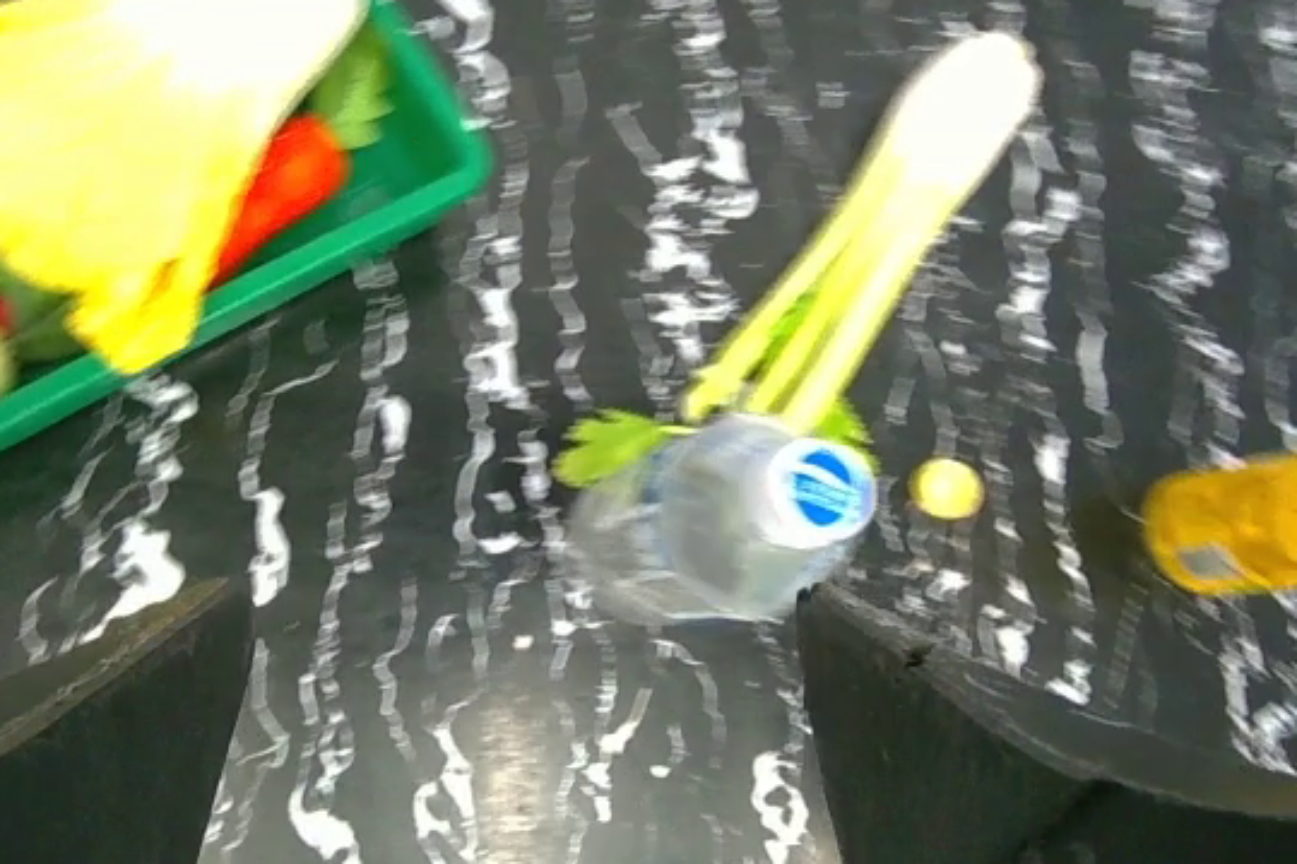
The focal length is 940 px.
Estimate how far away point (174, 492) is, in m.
0.427
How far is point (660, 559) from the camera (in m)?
0.319
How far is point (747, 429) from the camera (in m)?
0.309
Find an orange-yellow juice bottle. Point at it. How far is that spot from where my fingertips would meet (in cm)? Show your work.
Where the fingertips would meet: pixel (518, 595), depth ≈ 14.9 cm
Orange-yellow juice bottle: pixel (1218, 525), depth ≈ 48.9 cm
Forward = object depth − fingertip depth = 48.9 − 14.9 = 34.0 cm
Right of the fingertips ≈ 36.5 cm
Down from the fingertips ≈ 0.8 cm
Straight-line distance = √(forward² + right² + down²) = √(34.0² + 36.5² + 0.8²) = 49.9 cm
